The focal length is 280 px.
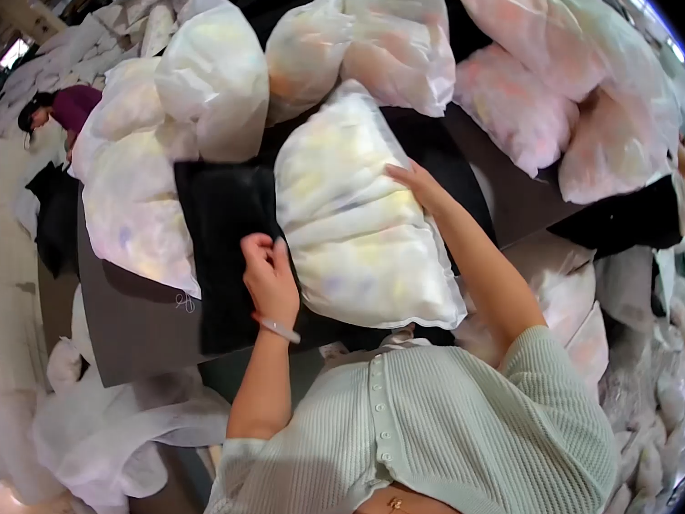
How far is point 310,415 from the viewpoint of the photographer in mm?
285

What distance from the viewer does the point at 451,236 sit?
37.0 cm

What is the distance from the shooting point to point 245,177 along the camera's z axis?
0.387 metres

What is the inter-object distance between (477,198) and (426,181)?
23.3 centimetres

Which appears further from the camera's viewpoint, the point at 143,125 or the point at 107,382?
the point at 107,382

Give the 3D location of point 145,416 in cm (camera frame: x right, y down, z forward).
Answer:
(-90.4, 73.7, 89.9)

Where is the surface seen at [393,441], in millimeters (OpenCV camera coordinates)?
(52, 170, 218)

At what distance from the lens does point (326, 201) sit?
37.7 centimetres

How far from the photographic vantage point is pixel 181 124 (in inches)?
16.47

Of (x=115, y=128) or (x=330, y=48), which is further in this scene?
(x=115, y=128)

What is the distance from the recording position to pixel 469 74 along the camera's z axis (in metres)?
0.472

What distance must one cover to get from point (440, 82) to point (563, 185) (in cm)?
40.2

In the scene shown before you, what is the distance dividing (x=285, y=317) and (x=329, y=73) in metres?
0.433

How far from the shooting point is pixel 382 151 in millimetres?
388

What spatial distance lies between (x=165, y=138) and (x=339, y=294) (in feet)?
1.403

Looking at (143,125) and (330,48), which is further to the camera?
(143,125)

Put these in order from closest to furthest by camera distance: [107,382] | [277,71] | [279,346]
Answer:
[279,346]
[277,71]
[107,382]

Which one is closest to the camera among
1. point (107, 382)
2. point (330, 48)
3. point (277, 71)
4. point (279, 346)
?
point (279, 346)

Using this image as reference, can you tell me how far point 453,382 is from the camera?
0.268 metres

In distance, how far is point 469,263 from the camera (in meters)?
0.351

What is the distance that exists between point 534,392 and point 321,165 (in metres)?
0.369

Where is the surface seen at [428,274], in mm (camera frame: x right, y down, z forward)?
(112, 22, 352)

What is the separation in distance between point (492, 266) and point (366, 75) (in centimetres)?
40.1
